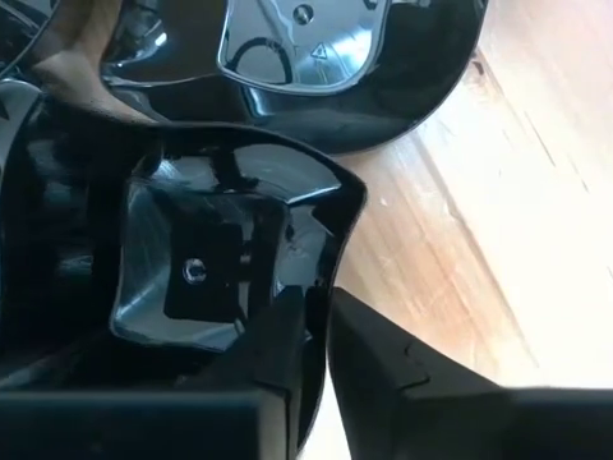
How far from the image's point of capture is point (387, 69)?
0.387 ft

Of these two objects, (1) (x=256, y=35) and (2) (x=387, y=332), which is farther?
(1) (x=256, y=35)

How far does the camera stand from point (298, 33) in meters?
0.119

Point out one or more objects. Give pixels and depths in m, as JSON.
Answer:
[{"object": "glossy black square dish", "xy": [201, 262], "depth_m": 0.118}]

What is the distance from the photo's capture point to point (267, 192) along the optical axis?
118 millimetres

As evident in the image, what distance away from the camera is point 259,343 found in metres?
0.071

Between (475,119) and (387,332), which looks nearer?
(387,332)

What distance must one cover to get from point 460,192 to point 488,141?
0.055 feet

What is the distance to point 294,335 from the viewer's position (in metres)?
0.075

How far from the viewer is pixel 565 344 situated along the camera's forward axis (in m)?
0.131

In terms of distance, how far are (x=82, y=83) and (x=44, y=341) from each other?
0.082 m

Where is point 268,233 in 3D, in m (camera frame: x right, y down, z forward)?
(-0.011, 0.001, 0.118)

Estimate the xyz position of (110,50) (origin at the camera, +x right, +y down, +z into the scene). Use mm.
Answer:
(-58, -53, 117)

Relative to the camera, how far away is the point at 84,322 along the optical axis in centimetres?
12.2

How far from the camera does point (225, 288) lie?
0.118 meters

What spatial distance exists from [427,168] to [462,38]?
36mm

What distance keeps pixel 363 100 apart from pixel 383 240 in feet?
0.139
